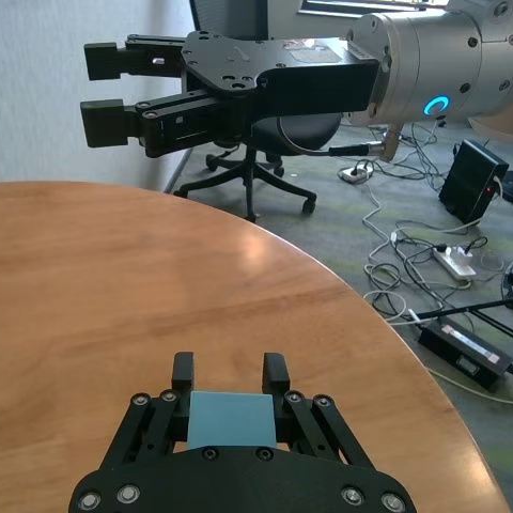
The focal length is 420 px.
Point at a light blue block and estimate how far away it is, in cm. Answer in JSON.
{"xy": [224, 419], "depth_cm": 12.9}
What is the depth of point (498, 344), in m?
1.29
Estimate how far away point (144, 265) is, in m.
0.35
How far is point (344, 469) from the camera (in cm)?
10.2
